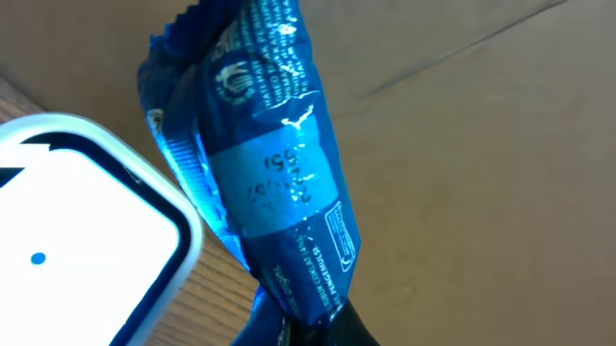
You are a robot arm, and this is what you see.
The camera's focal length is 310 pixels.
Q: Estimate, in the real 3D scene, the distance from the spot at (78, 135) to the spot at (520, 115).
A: roughly 20.3 centimeters
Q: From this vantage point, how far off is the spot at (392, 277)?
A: Maybe 28.9 centimeters.
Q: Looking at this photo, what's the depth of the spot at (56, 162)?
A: The spot at (56, 162) sits about 11.0 centimeters away.
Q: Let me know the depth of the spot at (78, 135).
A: It's roughly 11.6 centimeters from the lens.
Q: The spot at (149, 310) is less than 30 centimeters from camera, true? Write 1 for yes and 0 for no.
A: 1
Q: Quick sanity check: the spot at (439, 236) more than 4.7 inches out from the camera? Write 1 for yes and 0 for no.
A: 1
